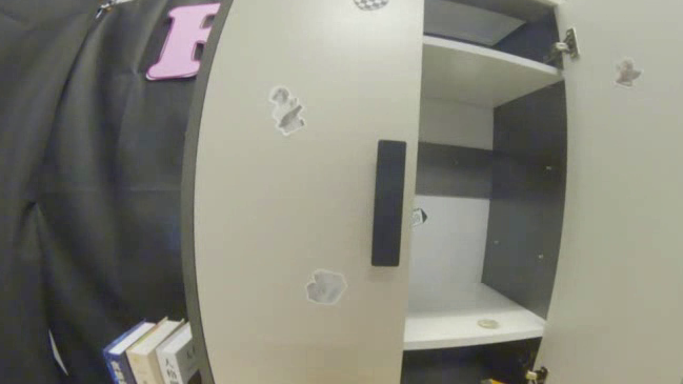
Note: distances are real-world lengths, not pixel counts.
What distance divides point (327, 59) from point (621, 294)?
480 mm

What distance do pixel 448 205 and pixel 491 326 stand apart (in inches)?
12.43

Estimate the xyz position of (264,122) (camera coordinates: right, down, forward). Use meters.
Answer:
(-0.090, -0.092, 0.377)

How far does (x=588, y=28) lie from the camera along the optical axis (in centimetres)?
33.4

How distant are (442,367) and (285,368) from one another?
0.414 m

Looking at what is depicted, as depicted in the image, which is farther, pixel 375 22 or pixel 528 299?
pixel 528 299

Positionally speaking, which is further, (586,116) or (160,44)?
(160,44)

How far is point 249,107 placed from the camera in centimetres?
37.6

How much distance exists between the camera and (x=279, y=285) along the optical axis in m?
0.376

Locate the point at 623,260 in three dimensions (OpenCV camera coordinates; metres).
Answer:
(0.330, 0.082, 0.286)

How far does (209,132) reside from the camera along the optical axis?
1.224 ft

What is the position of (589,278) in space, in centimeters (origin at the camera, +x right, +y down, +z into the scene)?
(32.7, 12.3, 34.3)

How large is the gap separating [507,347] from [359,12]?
689 millimetres

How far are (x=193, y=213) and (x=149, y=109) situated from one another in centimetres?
67.5

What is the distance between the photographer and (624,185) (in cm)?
29.4

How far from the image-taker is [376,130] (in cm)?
38.2

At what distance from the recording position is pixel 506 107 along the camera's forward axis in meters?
0.612

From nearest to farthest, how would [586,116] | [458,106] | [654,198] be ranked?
[654,198] < [586,116] < [458,106]

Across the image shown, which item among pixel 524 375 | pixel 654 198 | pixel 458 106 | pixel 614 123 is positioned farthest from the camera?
pixel 458 106

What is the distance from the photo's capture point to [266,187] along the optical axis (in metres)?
0.376

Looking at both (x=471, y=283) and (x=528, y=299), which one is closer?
(x=528, y=299)

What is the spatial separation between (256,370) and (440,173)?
54.3 cm

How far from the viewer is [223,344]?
1.221 feet
